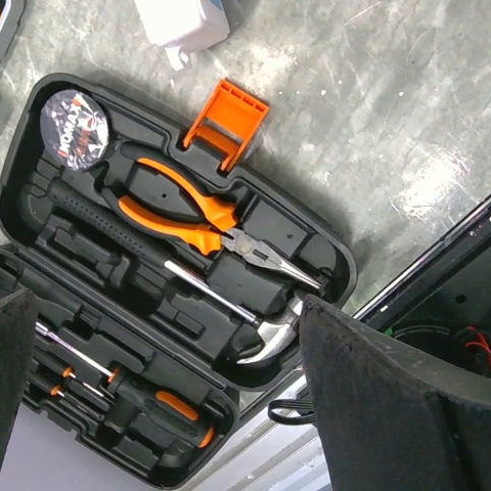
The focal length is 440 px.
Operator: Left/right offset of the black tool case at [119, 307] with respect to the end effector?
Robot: left 0.05 metres
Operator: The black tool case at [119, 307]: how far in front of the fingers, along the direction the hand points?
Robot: approx. 0.10 metres
